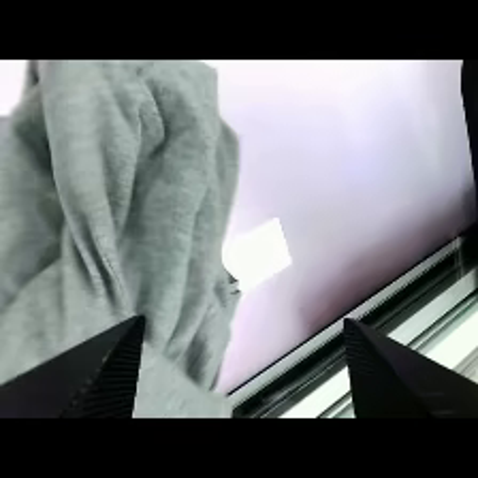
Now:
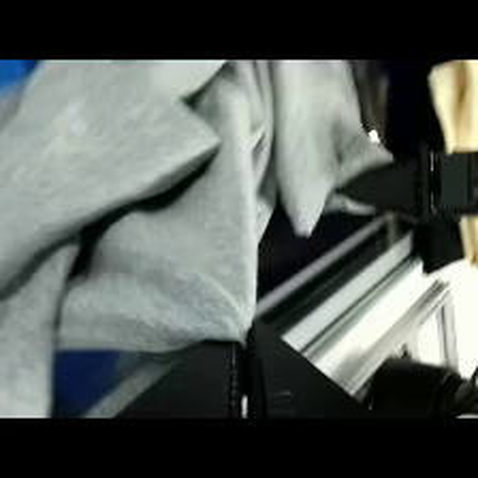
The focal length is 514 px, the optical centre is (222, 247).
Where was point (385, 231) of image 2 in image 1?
[450, 261]
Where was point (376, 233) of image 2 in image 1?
[437, 266]
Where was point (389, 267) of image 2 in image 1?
[456, 302]
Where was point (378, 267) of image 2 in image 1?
[440, 304]
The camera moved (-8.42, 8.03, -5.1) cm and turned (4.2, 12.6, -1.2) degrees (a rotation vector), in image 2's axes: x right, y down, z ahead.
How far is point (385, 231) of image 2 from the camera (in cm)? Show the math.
In image 1: (450, 261)
Lens distortion: small
Corrected for the turn = (450, 261) rotated by (-4.2, -12.6, 1.2) degrees = (325, 300)
Parallax in y = 300 − 231 = 69 px
Pixels from centre = 300 − 247 = 53 px
Depth = (focal length × move down − pixels from centre × move ahead) ÷ parallax = (514 × 8.03 − 53 × (-5.1)) ÷ 69 = (4127.42 − (-270.3)) ÷ 69 = 4397.72 ÷ 69 = 63.7 cm
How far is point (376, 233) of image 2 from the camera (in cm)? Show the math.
In image 1: (437, 266)
Lens distortion: small
Corrected for the turn = (437, 266) rotated by (-4.2, -12.6, 1.2) degrees = (314, 305)
Parallax in y = 305 − 233 = 72 px
Pixels from centre = 305 − 247 = 58 px
Depth = (focal length × move down − pixels from centre × move ahead) ÷ parallax = (514 × 8.03 − 58 × (-5.1)) ÷ 72 = (4127.42 − (-295.8)) ÷ 72 = 4423.22 ÷ 72 = 61.4 cm
